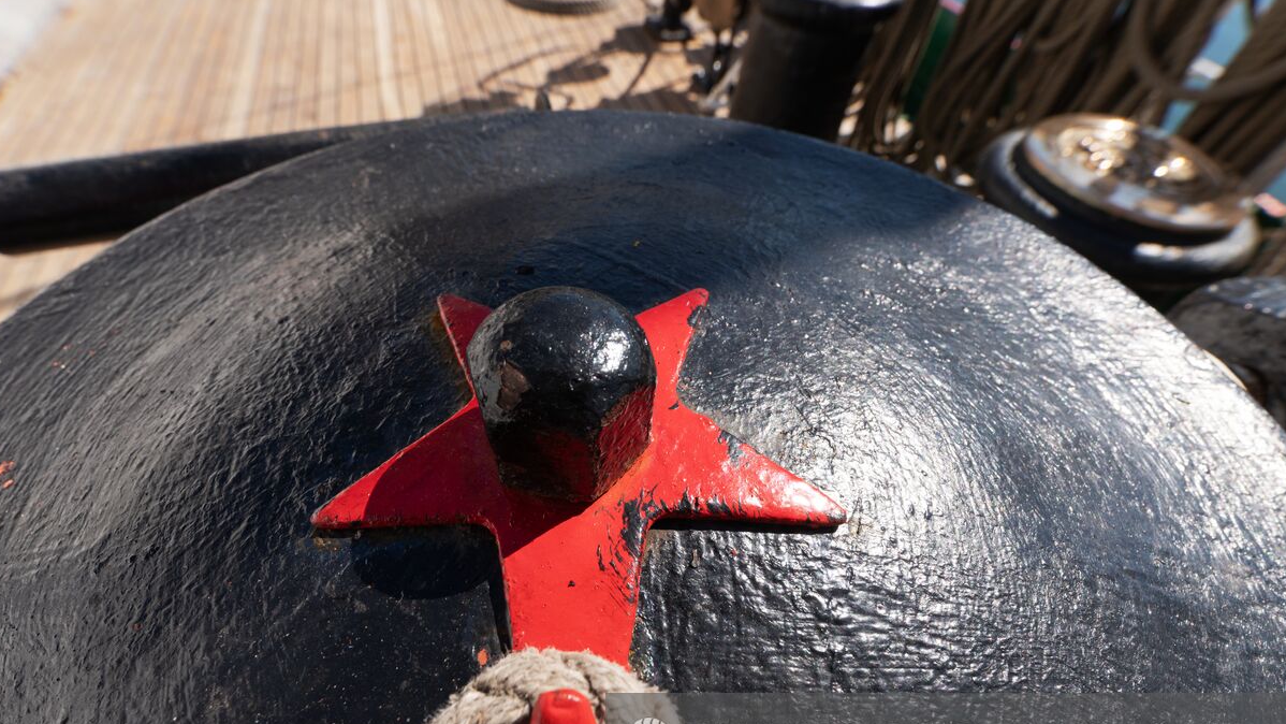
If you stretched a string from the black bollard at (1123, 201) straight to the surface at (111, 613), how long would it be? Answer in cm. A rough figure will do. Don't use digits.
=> One hundred fourteen centimetres.
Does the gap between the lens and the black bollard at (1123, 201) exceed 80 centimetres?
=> Yes.
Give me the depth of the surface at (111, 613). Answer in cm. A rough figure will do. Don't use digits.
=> Fifty-three centimetres.
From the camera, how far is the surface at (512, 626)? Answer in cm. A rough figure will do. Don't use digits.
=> Forty-nine centimetres.
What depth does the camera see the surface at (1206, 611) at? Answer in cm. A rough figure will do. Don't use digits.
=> Fifty-five centimetres.
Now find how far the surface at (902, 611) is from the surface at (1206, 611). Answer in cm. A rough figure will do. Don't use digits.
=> Twenty-two centimetres.
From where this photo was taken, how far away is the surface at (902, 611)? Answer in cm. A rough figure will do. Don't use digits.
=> Fifty-two centimetres.
